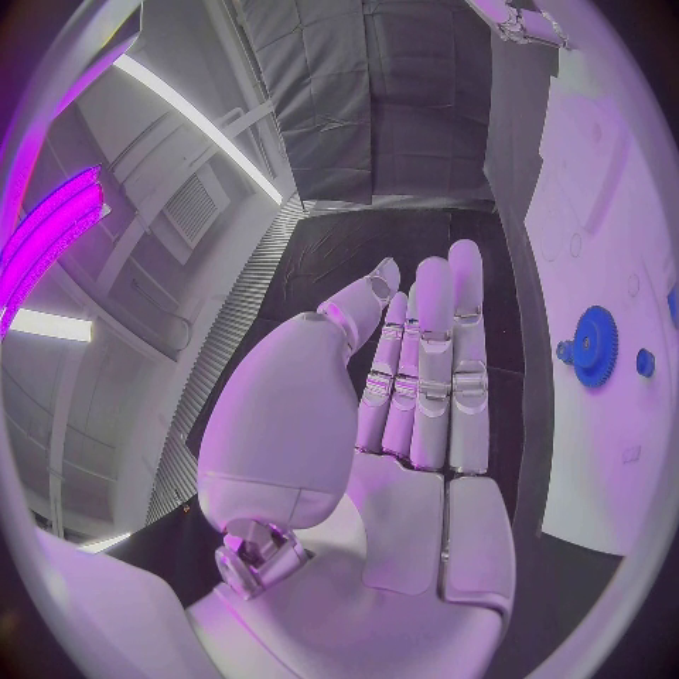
When the surface at (211, 235) and the surface at (296, 126) are compared by camera distance, the farther is the surface at (211, 235).
Between the surface at (201, 174) and the surface at (432, 194), the object deeper in the scene is the surface at (201, 174).
The camera sees the surface at (487, 287) at a depth of 0.7 m.
